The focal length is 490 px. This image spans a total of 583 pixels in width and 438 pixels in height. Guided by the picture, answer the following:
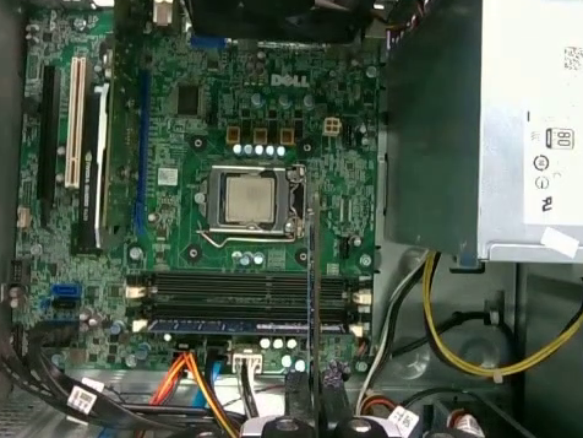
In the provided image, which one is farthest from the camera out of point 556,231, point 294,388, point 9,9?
point 9,9

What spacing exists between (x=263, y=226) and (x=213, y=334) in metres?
0.079

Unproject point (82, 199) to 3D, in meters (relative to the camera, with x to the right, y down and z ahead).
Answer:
(-0.112, -0.011, 0.259)

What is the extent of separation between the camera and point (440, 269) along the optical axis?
356 mm

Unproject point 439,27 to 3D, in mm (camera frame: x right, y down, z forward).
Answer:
(77, -100, 251)

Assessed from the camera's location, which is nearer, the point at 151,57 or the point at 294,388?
the point at 294,388

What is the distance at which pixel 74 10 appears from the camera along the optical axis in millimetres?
326

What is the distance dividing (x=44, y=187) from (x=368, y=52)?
9.41 inches

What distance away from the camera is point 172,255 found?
33.1cm

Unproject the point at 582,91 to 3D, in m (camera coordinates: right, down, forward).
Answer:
(0.122, -0.054, 0.202)

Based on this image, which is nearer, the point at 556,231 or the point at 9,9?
the point at 556,231

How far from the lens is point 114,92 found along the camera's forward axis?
0.260 metres

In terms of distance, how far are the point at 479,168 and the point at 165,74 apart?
224 millimetres

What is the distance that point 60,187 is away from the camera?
1.064 feet

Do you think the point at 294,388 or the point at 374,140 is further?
the point at 374,140

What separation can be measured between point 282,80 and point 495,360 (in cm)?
25.4

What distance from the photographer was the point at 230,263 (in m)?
0.335

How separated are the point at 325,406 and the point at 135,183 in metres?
0.221

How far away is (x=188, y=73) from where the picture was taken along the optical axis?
332 millimetres

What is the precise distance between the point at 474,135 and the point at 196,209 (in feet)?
0.634

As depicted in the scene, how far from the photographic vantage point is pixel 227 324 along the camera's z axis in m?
0.322

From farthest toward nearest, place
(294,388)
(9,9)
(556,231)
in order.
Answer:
(9,9) > (556,231) > (294,388)

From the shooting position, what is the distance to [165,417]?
0.907 feet
